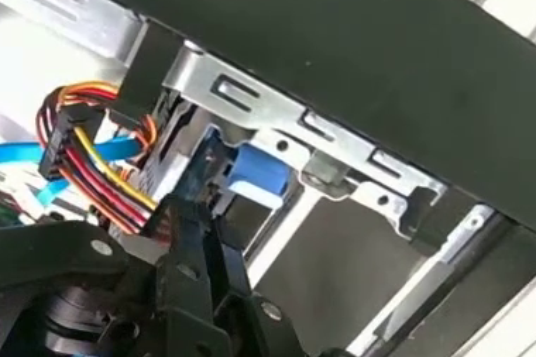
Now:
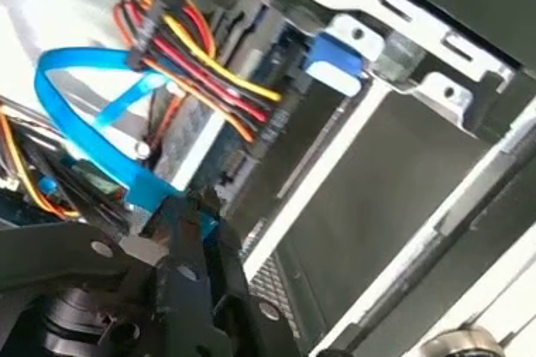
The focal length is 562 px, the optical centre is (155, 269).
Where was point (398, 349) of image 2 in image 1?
out of view
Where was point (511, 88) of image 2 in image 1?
[444, 201]
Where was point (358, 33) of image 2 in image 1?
[283, 145]
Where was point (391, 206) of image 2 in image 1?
[344, 285]
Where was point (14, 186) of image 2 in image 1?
out of view
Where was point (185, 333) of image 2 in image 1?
on the gripper
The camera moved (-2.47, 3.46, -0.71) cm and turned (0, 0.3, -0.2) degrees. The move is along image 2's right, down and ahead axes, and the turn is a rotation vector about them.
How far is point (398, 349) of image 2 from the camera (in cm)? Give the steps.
Same point in image 1: out of view, so can't triangulate
Estimated depth ~ 20.8 cm
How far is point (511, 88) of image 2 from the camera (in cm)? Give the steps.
Same point in image 1: (444, 201)
Lens distortion: too large to triangulate
Estimated depth ~ 16.1 cm
